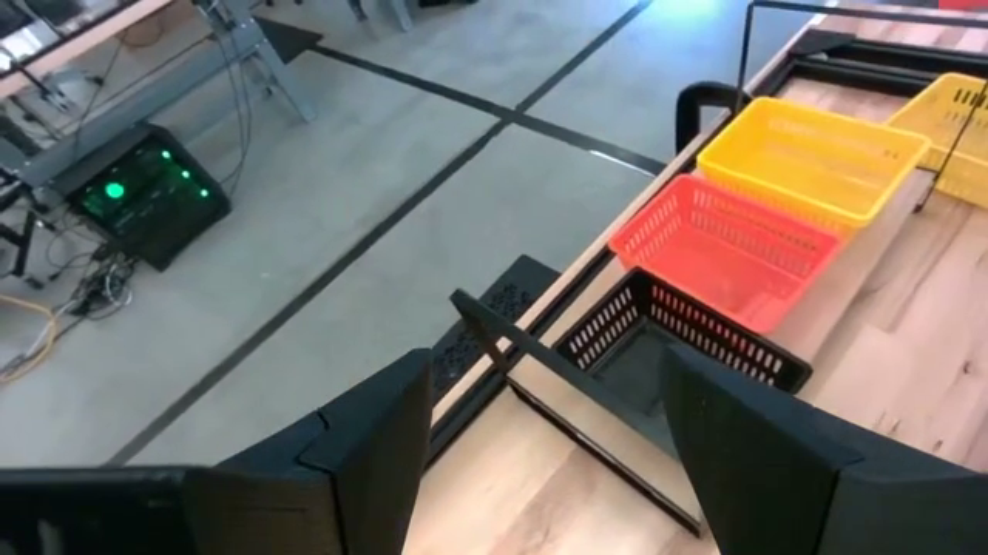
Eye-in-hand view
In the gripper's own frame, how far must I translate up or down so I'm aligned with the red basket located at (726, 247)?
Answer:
It's 78 millimetres down in the gripper's frame.
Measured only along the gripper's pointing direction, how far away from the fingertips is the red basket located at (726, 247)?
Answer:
I'd say 373 millimetres.
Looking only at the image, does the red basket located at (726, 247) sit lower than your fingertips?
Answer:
Nope.
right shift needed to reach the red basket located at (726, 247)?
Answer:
Yep.
